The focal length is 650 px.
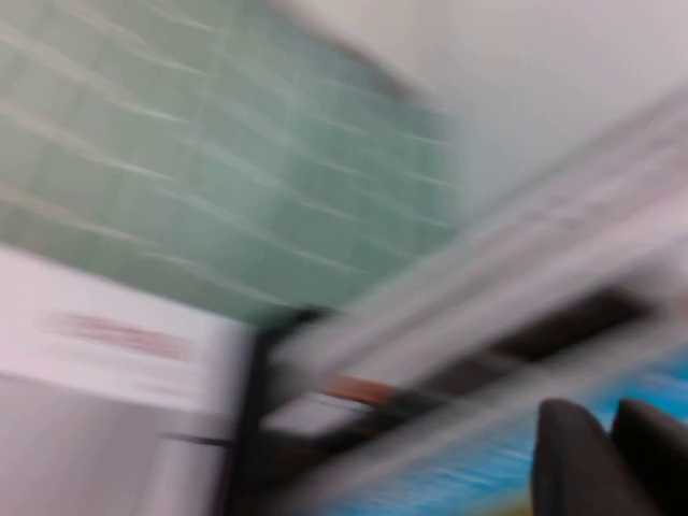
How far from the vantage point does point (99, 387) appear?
1.077 ft

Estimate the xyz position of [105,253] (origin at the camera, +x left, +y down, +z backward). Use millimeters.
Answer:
(132, -7, -376)

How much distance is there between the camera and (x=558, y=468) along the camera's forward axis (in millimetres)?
95

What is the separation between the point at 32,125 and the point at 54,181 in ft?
0.115

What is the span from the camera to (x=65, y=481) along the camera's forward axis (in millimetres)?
295

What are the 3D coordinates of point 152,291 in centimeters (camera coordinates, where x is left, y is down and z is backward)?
(10.8, 1.5, -38.4)

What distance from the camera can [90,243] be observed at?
0.372 m

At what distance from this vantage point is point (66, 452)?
30.1 centimetres

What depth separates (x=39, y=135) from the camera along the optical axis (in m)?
0.375

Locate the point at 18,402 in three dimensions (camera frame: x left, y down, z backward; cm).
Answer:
(14.3, 6.2, -29.6)

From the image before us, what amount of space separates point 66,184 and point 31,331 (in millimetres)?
97

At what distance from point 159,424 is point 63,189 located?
14.5 centimetres

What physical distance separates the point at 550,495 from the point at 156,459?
0.267m

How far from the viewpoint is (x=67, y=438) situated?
304 millimetres

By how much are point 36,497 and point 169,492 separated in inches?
2.54

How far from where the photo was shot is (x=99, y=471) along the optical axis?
30.8 cm

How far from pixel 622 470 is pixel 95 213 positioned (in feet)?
1.147

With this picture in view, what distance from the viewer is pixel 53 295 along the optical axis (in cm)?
33.9
